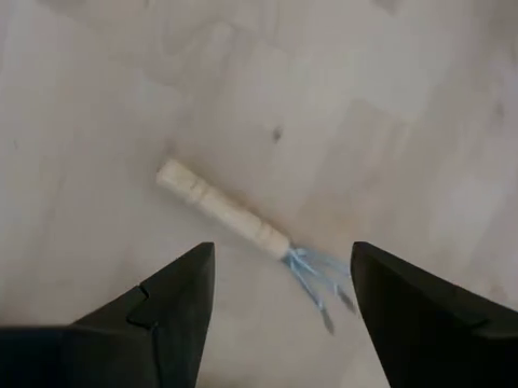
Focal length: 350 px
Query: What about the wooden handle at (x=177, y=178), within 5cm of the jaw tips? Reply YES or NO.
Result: NO
